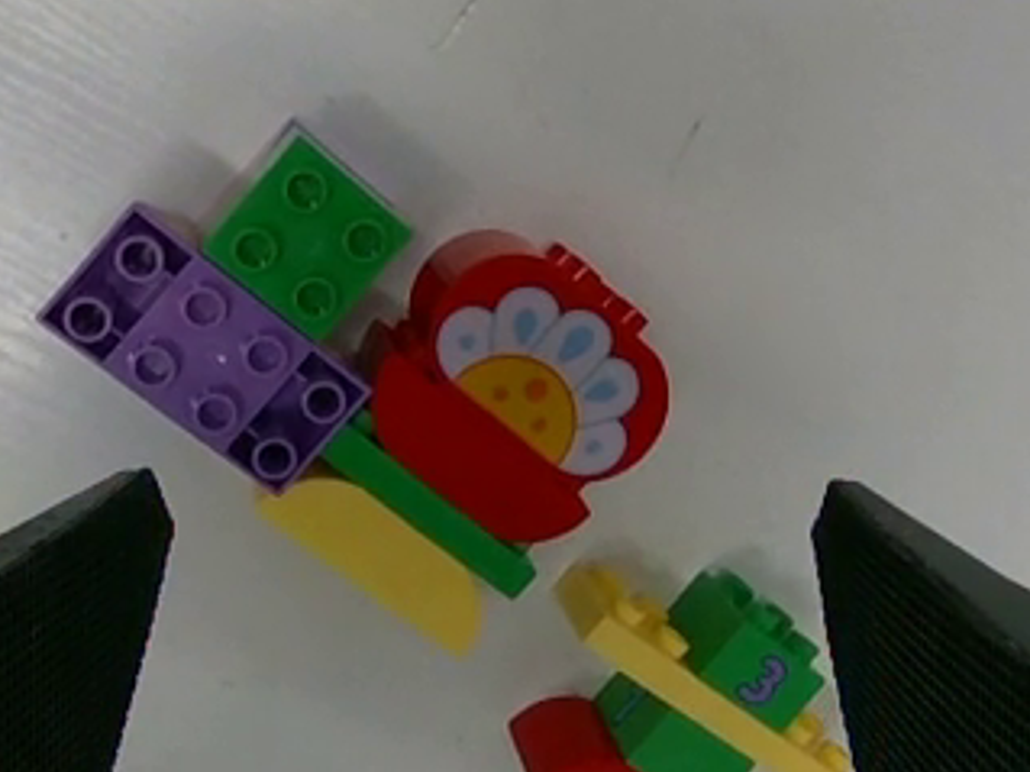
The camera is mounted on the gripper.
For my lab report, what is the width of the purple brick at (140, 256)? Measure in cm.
1.6
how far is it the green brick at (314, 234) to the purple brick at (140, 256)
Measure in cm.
3.6
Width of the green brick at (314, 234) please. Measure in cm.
3.2
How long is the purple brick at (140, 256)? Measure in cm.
3.1
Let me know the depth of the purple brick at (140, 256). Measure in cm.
25.9
